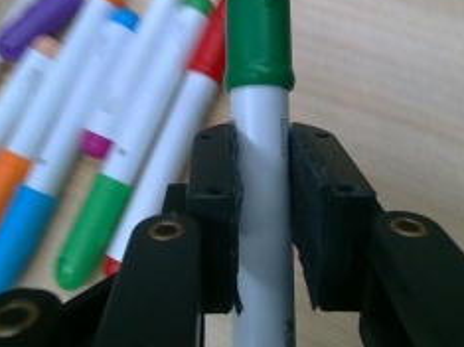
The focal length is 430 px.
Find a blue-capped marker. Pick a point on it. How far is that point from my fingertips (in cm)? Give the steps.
Where the fingertips would meet: at (258, 161), depth ≈ 11.2 cm
Blue-capped marker: at (32, 209), depth ≈ 17.6 cm
Ahead = object depth − fingertip depth = 17.6 − 11.2 = 6.4 cm
Right of the fingertips ≈ -8.8 cm
Down from the fingertips ≈ 2.5 cm
Straight-line distance = √(ahead² + right² + down²) = √(6.4² + (-8.8)² + 2.5²) = 11.2 cm
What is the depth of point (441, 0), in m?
0.184
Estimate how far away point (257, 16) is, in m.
0.103
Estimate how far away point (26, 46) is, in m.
0.200
